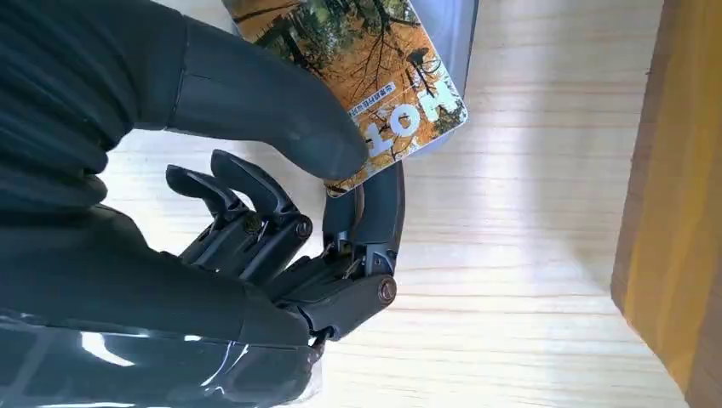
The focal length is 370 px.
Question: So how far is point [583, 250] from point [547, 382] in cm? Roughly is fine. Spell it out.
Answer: Six centimetres

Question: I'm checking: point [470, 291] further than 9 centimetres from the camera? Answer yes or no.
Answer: Yes

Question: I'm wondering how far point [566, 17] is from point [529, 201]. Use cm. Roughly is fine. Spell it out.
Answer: Six centimetres

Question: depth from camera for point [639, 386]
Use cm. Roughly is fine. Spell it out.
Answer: Fifteen centimetres

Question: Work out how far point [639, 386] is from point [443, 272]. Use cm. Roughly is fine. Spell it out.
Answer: Nine centimetres

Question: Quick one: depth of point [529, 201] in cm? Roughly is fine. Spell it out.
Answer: Thirteen centimetres

